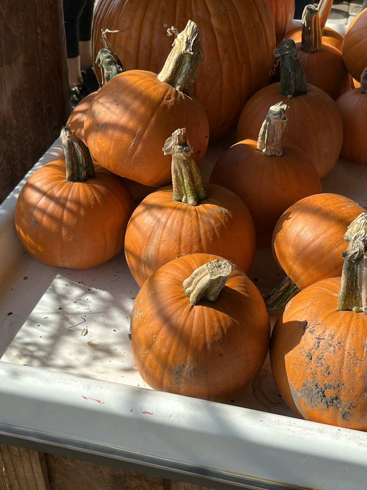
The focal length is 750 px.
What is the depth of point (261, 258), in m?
1.10
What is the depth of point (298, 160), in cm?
104.4
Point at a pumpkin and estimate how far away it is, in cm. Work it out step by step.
Location: (147, 115)
Edge pixels: (109, 169), (199, 34)
Apparent size = sqrt((199 - 109)**2 + (169 - 34)**2) = 162 px
Actual size ~ 21.6 cm
Depth = focal length * actual size / apparent size = 750 * 21.6 / 162 = 100.0 cm
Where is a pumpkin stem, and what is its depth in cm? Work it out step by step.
Location: (184, 169)
Edge pixels: (174, 131), (193, 204)
Apparent size = sqrt((193 - 174)**2 + (204 - 131)**2) = 75 px
Actual size ~ 9.5 cm
Depth = focal length * actual size / apparent size = 750 * 9.5 / 75 = 95.0 cm
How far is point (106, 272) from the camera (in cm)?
107.6
